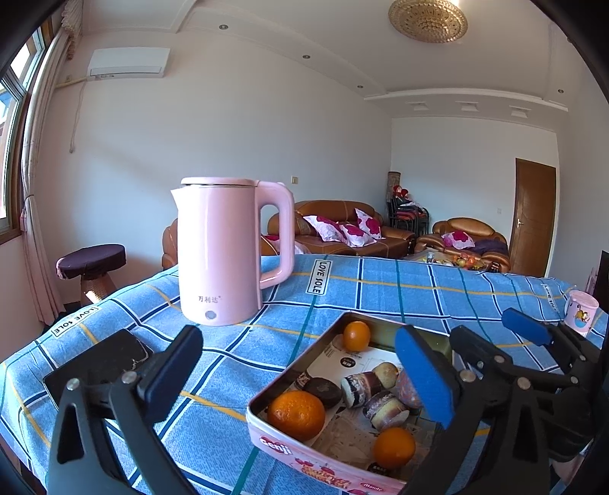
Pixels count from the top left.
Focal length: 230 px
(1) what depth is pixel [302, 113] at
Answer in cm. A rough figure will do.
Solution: 261 centimetres
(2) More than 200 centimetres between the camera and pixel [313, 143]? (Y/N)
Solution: Y
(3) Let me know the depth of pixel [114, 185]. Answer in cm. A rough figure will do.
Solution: 148 centimetres
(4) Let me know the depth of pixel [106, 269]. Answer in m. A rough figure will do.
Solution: 1.21 metres
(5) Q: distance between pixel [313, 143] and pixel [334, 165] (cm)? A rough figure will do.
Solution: 50 centimetres
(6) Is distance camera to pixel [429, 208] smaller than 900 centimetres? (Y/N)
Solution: Y
